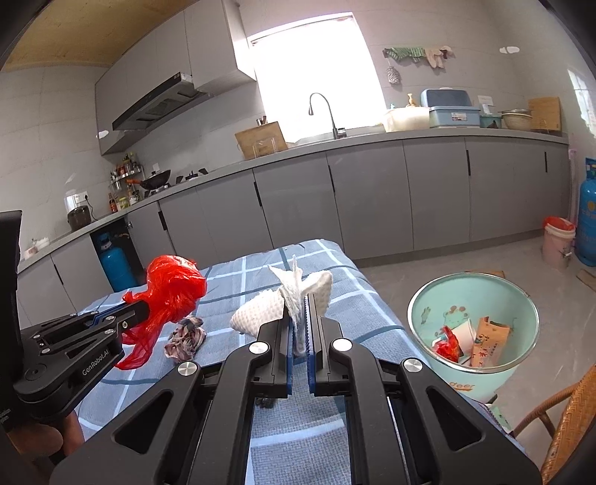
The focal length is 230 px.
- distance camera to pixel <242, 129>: 1.70 m
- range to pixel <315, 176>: 1.21 m
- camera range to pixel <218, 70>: 1.21 m
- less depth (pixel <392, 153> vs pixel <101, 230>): pixel <392, 153>
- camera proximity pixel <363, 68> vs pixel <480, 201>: pixel <480, 201>
